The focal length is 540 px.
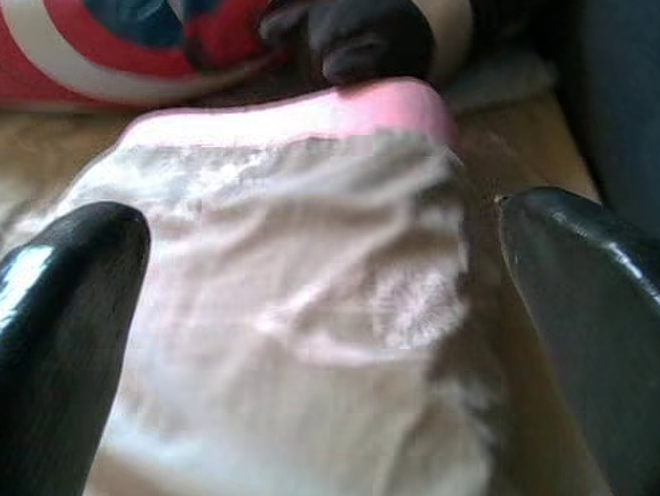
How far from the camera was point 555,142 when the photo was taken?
60.1 centimetres

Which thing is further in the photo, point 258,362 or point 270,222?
point 270,222

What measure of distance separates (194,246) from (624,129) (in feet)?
1.231

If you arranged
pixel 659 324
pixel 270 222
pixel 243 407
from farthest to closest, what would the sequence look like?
1. pixel 270 222
2. pixel 243 407
3. pixel 659 324

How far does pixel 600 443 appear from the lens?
0.080 meters

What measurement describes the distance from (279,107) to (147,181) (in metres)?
0.152

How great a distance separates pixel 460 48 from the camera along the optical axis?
56.3cm

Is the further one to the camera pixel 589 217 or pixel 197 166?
pixel 197 166

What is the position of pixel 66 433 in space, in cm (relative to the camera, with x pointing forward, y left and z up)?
(7.2, 3.5, -2.4)

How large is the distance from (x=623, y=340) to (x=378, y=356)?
24.5 centimetres

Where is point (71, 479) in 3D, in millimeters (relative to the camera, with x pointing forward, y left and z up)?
(75, 36, -32)

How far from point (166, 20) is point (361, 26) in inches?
9.32

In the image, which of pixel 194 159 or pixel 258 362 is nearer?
pixel 258 362

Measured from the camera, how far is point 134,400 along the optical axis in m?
0.322

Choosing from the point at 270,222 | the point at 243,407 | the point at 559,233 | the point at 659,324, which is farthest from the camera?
the point at 270,222

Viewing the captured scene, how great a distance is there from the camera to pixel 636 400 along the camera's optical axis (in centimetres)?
7.0

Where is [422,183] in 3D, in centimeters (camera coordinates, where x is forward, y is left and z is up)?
(39.9, -6.9, 4.8)

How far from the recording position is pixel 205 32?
23.93 inches

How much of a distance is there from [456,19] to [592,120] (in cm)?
17.2

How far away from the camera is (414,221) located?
373mm

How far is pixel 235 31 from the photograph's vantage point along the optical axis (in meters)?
0.610

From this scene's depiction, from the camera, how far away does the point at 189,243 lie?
41.2 cm

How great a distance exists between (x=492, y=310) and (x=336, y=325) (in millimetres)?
127
